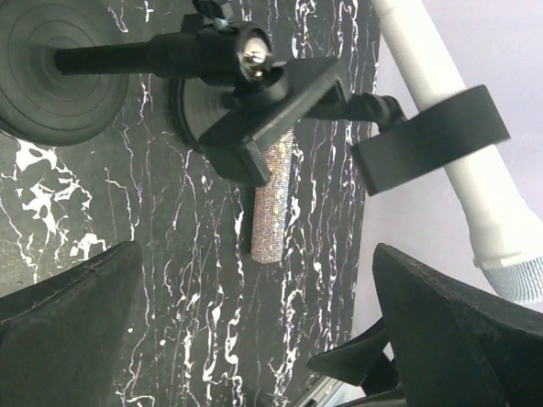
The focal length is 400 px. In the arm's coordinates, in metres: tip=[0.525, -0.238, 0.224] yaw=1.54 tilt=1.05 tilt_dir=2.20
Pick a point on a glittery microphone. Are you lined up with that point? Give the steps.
Glittery microphone: pixel (267, 249)
Where the gripper would land if lowered straight down: (7, 171)
Offset right in the image ≈ 0.250 m
Offset up in the image ≈ -0.139 m
Image right, in the arm's axes = (cos(yaw), sin(yaw)) = (cos(1.54), sin(1.54)) = (0.031, 1.000)
Image up, in the arm's axes = (-sin(yaw), cos(yaw)) = (-1.000, 0.031)
Move = offset right × image right + offset up × image up = 0.250 × (0.031, 1.000) + (-0.139) × (-1.000, 0.031) = (0.147, 0.246) m
New position = tip + move = (0.525, -0.238) + (0.147, 0.246) = (0.672, 0.008) m
Length of the move = √(0.147² + 0.246²) = 0.287 m
Lined up (within 0.02 m)? 0.287 ≥ 0.02, so no
